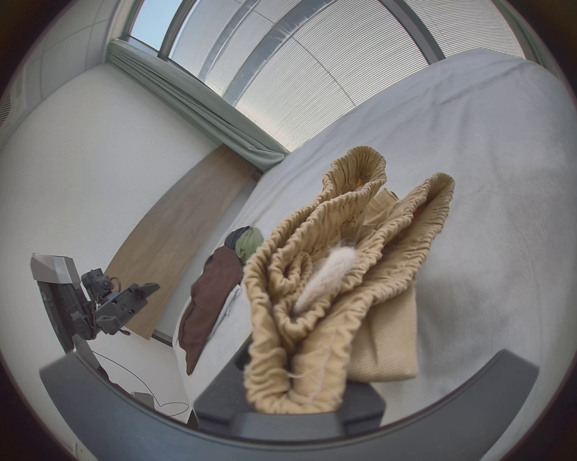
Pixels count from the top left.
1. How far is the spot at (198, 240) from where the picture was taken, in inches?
~35.4 inches
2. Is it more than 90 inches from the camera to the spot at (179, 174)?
nope
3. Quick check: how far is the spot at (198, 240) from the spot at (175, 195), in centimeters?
~34.6 centimeters
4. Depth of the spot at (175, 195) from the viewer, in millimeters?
~877 millimeters
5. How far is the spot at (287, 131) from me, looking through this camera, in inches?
~45.0 inches
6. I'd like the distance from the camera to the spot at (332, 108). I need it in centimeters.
~91.0 centimeters
